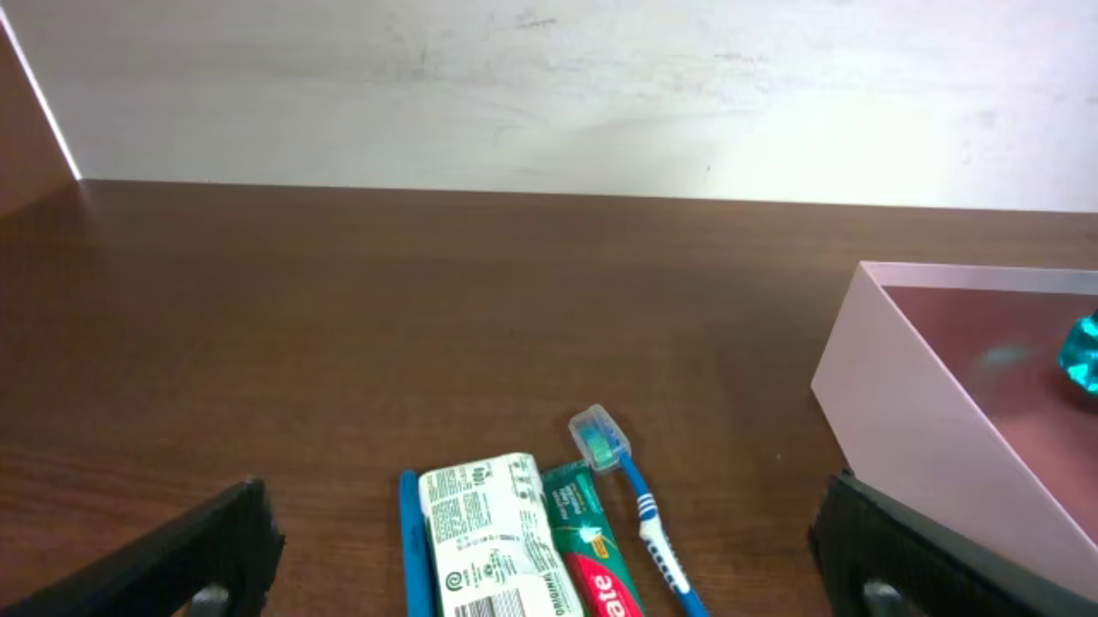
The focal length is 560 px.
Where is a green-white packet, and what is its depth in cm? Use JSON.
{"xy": [489, 532], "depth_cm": 23.5}
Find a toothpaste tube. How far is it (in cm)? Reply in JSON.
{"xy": [591, 557], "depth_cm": 24.1}
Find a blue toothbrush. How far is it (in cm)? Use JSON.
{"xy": [645, 511], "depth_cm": 26.8}
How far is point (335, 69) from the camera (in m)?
0.543
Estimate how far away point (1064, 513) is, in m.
0.177
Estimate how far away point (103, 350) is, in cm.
37.4
